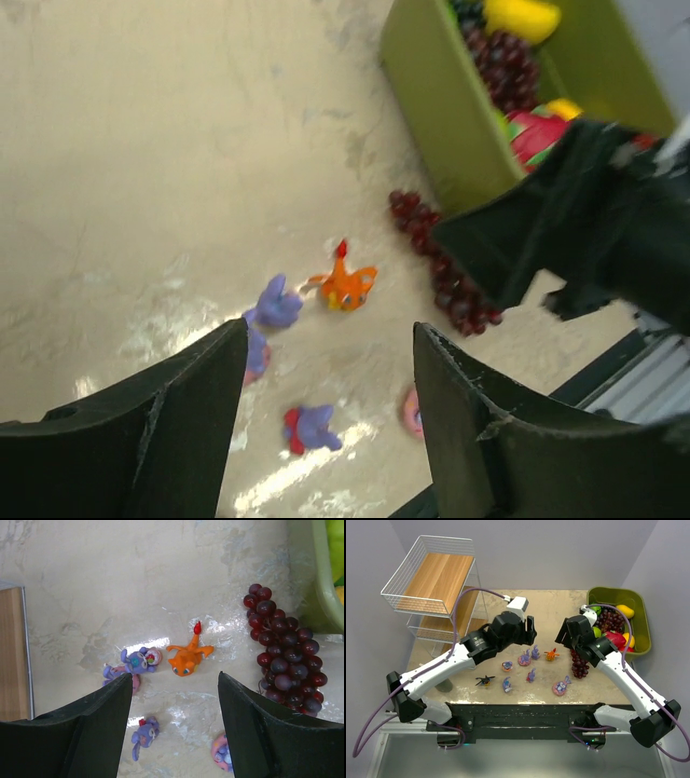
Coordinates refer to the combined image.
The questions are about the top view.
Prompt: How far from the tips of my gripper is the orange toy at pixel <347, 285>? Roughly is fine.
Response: About 27 centimetres

